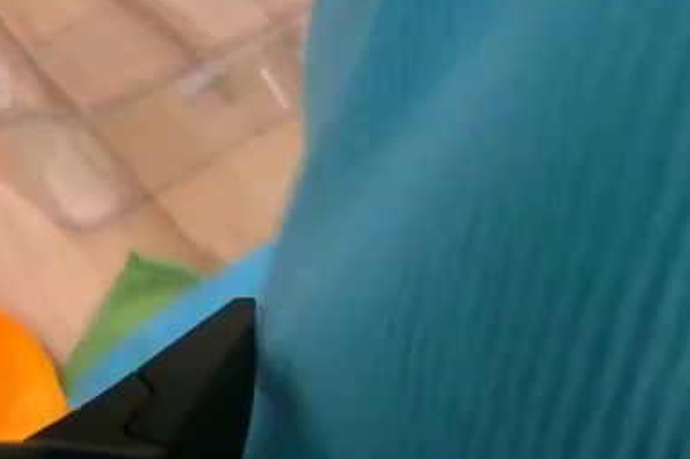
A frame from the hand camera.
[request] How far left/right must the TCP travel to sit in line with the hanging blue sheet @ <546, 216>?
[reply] About 18 mm right.
